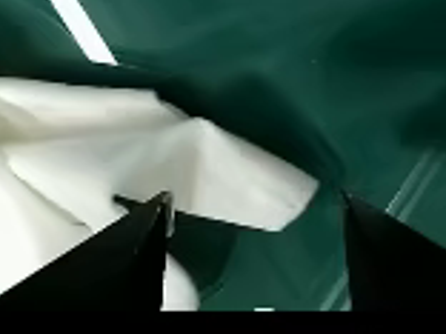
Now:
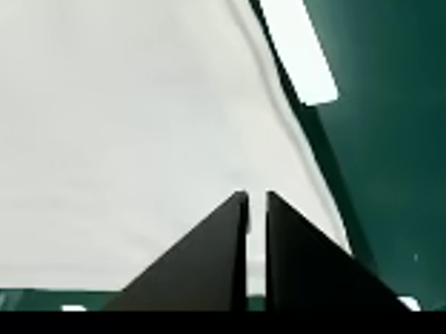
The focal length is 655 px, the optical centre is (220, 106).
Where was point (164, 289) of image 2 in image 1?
on the gripper
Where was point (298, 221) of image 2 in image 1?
on the gripper
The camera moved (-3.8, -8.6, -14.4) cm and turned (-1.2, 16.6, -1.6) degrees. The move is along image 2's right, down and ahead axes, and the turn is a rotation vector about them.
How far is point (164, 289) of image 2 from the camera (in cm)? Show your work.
Same point in image 1: it moves with the camera, so can't triangulate
Estimated depth ≈ 11.2 cm
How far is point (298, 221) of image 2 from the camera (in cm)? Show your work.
Same point in image 1: it moves with the camera, so can't triangulate
Estimated depth ≈ 14.2 cm
